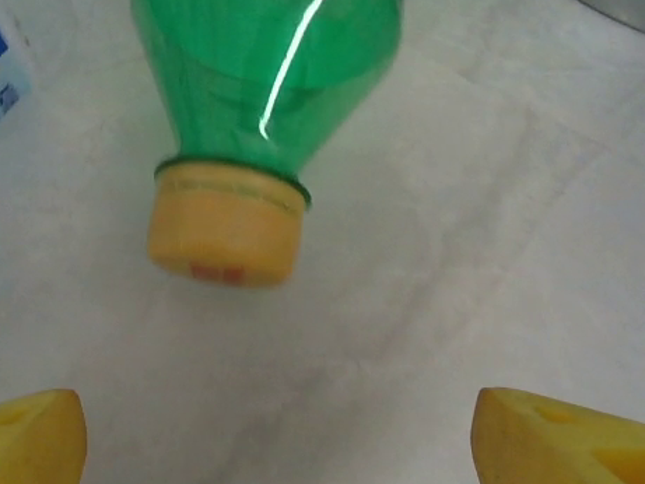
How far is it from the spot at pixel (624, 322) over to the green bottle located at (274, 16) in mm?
127 mm

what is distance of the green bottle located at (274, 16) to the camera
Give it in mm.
98 mm

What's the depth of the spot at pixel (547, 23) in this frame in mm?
180 mm

